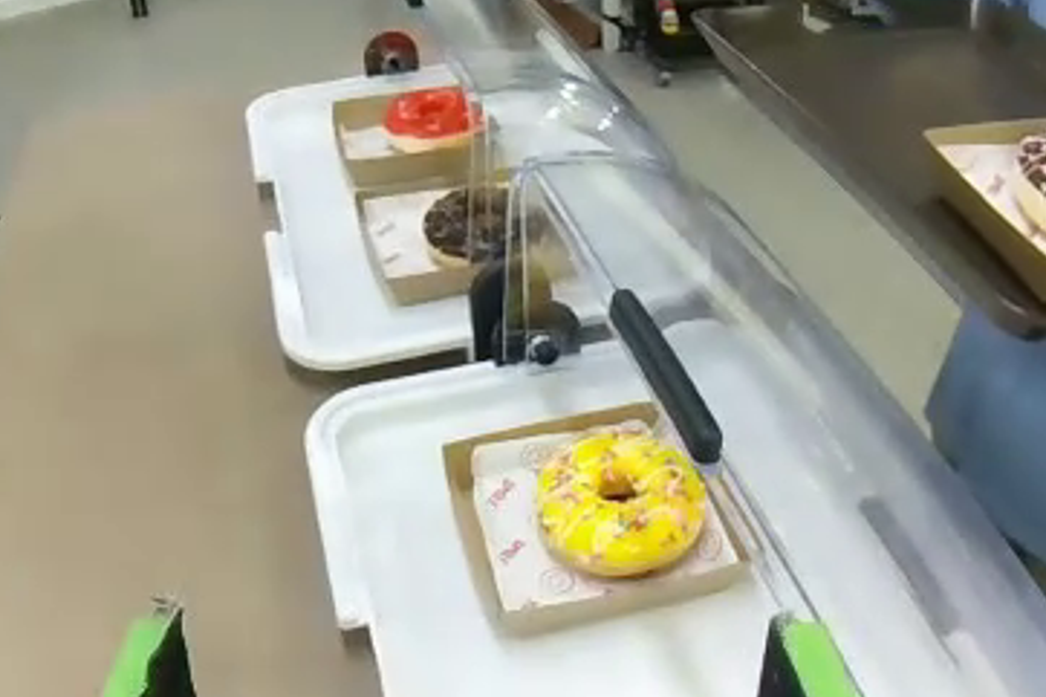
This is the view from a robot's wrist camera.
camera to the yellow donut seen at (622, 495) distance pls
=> Maybe 0.581 m.
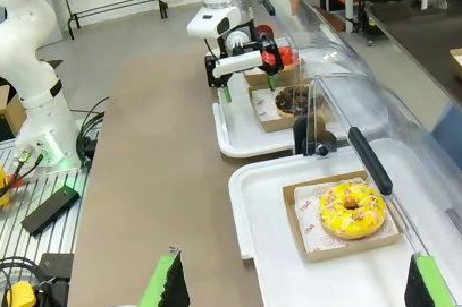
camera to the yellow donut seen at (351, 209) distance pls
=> Maybe 0.564 m.
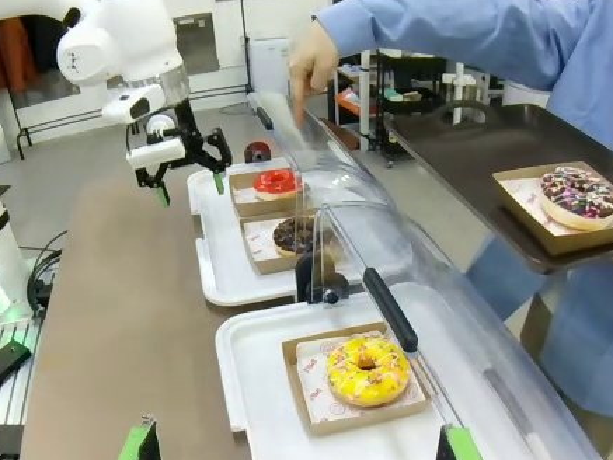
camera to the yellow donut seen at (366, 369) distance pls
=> Maybe 0.564 m.
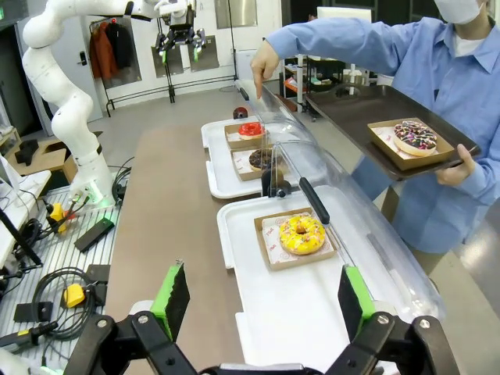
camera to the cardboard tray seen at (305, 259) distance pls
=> Maybe 0.526 m.
